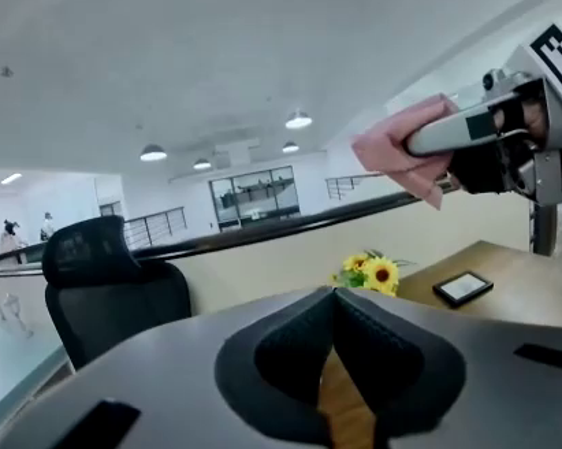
pixel (x=189, y=169) depth estimate	6.11 meters.
deeper object, pixel (x=234, y=58) vs pixel (x=253, y=232)	Pixel (x=234, y=58).
pixel (x=491, y=218) distance from lens	0.65 meters.
foreground pick, pixel (x=259, y=99) vs pixel (x=371, y=190)	Pixel (x=371, y=190).
d(pixel (x=371, y=190), pixel (x=189, y=169))	5.69 meters.
